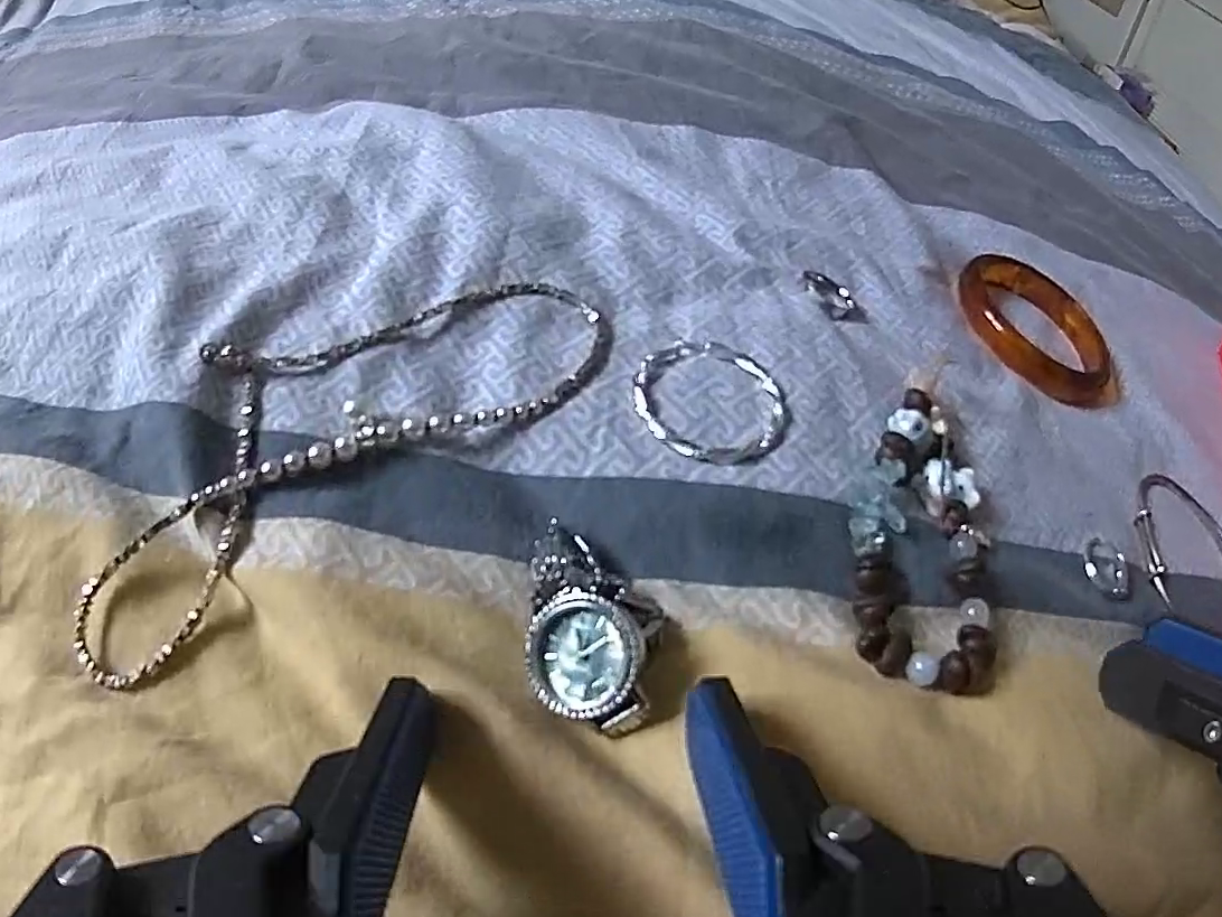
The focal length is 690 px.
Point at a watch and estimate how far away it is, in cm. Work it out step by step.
Location: (591, 632)
Edges: (531, 619), (654, 639)
Size in the image = √((654 - 531)² + (639 - 619)²) = 125 px
Real size ≈ 2.4 cm
Distance from the camera = focal length · real size / size in the image = 690 · 2.4 / 125 = 13.2 cm
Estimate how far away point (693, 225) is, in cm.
21.3
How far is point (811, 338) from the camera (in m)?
0.186
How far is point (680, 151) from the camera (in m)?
0.241
